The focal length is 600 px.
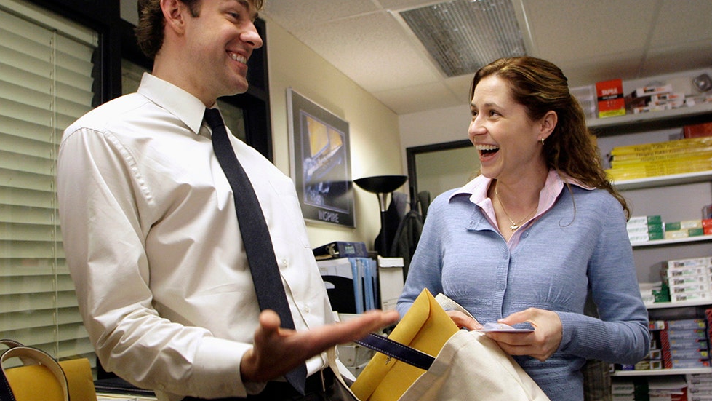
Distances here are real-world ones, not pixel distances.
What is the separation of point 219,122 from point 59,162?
0.31 metres

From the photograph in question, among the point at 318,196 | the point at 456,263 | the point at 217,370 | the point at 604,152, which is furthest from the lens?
the point at 604,152

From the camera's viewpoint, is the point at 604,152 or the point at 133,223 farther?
the point at 604,152

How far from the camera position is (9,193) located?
195 cm

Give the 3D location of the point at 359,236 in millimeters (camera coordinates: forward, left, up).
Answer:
(4525, -27, -267)

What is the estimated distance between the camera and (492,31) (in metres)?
3.90

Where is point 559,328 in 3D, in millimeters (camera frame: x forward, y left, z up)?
(1193, -400, -252)

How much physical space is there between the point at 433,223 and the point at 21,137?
4.69ft

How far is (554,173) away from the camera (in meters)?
1.50

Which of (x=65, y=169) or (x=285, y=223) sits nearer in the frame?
(x=65, y=169)

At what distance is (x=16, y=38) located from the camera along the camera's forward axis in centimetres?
205

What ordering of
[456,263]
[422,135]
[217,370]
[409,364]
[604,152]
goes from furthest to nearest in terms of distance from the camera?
[422,135] → [604,152] → [456,263] → [409,364] → [217,370]

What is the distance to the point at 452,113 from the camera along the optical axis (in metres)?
5.60

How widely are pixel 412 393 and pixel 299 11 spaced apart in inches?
109

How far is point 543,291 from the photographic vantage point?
4.29 ft

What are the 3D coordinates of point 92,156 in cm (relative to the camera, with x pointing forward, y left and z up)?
(89, 39, 7)

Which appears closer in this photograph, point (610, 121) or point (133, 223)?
point (133, 223)

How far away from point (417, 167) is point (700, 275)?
2.91 metres

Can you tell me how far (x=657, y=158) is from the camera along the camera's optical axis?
4.35 meters

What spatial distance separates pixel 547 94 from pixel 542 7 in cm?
230

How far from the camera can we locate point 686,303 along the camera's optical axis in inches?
159

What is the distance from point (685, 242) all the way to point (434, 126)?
7.58ft

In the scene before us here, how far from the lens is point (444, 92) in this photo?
516 centimetres
